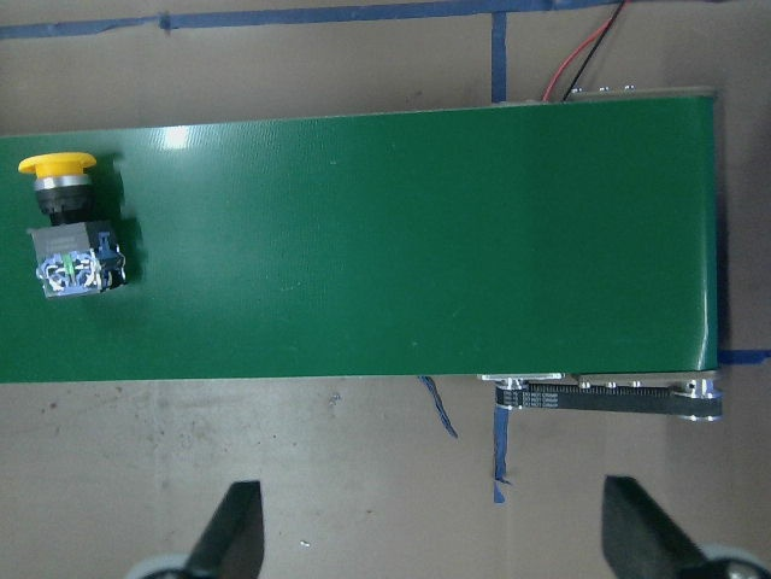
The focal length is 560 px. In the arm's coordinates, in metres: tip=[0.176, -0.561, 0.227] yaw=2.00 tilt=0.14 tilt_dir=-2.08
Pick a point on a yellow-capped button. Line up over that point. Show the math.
Yellow-capped button: at (54, 163)
Where the gripper would land: (434, 378)
Offset right in the image: about -0.210 m
Offset up in the image: about 0.136 m
Image right, in the arm's axes = (cos(yaw), sin(yaw)) = (cos(2.00), sin(2.00)) = (-0.416, 0.909)
Image up, in the arm's axes = (-sin(yaw), cos(yaw)) = (-0.909, -0.416)
Move = offset right * image right + offset up * image up = -0.210 * (-0.416, 0.909) + 0.136 * (-0.909, -0.416) = (-0.036, -0.247) m
Target = tip + move = (0.176, -0.561) + (-0.036, -0.247) = (0.140, -0.808) m
Length of the move = sqrt((-0.036)^2 + (-0.247)^2) = 0.250 m
Lined up already (within 0.02 m)? 0.250 >= 0.02, so no
